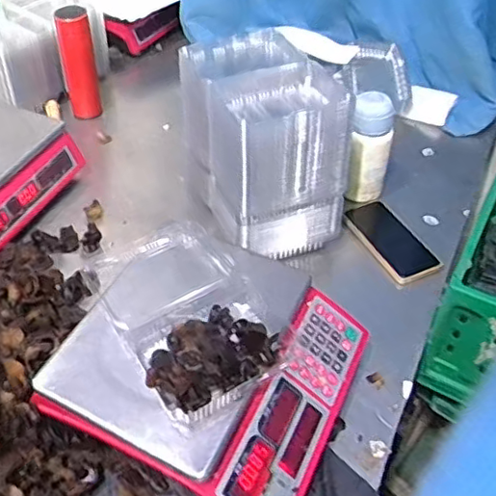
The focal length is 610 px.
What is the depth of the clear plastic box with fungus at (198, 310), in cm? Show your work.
Edge pixels: (139, 366), (307, 278)
True span ≈ 23.0 cm
Span in pixels = √((307 − 139)² + (366 − 278)²) = 190 px
Depth = focal length × true span ÷ span in pixels = 610 × 23.0 ÷ 190 = 73.8 cm
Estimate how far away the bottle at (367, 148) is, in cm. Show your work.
Edge pixels: (376, 91), (366, 203)
True span ≈ 18.1 cm
Span in pixels = √((376 − 366)² + (203 − 91)²) = 112 px
Depth = focal length × true span ÷ span in pixels = 610 × 18.1 ÷ 112 = 98.6 cm
